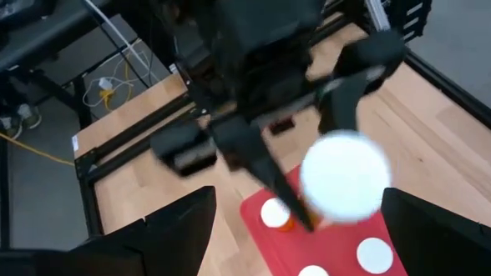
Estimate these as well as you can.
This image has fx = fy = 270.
> Along the approach direction, how far must the gripper still advance to reach the white cap @ column 344, row 176 in centimeters?
Around 2.9 cm to go.
> Is the gripper currently to the right of the white cap @ column 344, row 176, so that it must move left?
no
